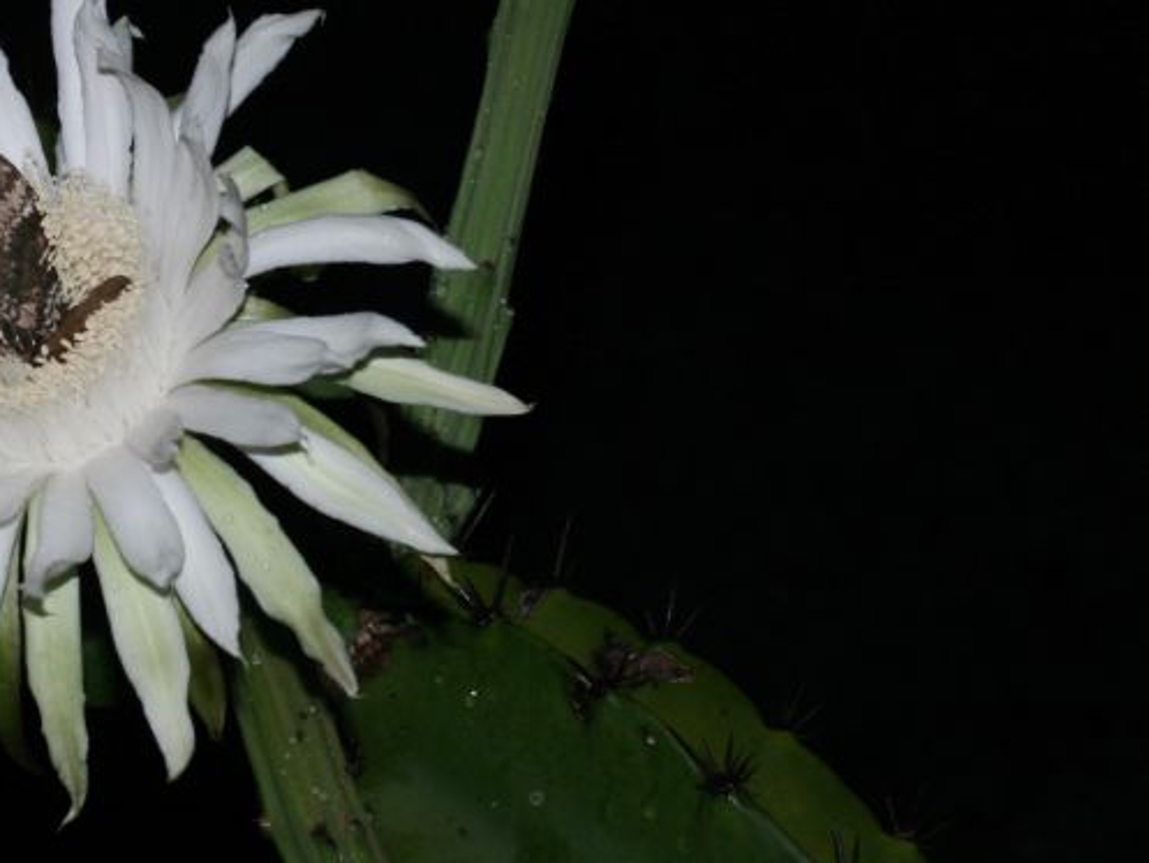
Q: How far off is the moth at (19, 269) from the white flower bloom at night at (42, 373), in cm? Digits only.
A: 1.7
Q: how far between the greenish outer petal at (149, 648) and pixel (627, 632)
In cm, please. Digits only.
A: 12.4
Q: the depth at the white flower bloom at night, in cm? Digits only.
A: 50.0
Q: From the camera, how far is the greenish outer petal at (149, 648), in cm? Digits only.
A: 46.9
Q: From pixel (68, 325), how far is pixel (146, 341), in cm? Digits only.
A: 1.7
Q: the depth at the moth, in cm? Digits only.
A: 49.5
